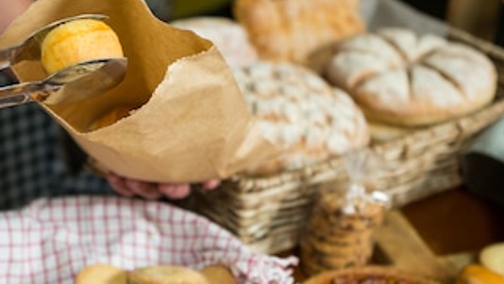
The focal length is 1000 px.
| spatial distance the wicker basket seen at 395,159 to the metal tongs seen at 10,94 (m) | 0.484 |
| the brown paper bag seen at 152,83 / the bread roll seen at 411,76 distance (m) | 0.431 |
| nearer item, the wicker basket seen at 395,159 vs the metal tongs seen at 10,94 | metal tongs |
| longest side of the bread roll seen at 411,76 (m) | 0.218 |
| depth of the brown paper bag seen at 152,83 (m) | 0.954 |
